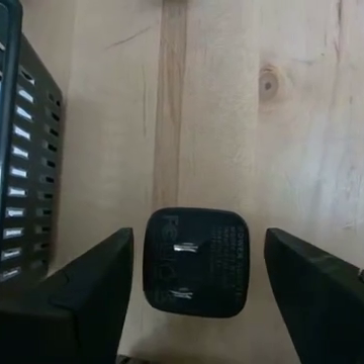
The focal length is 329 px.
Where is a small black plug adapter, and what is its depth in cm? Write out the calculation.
Position in the image: (197, 262)
Edge pixels: (192, 316), (200, 208)
Apparent size = sqrt((200 - 192)^2 + (316 - 208)^2) = 108 px
Physical size ≈ 3.2 cm
Distance from the camera = focal length * physical size / apparent size = 329 * 3.2 / 108 = 9.7 cm
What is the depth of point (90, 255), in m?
0.083
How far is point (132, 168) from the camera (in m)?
0.145
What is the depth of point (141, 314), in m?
0.137
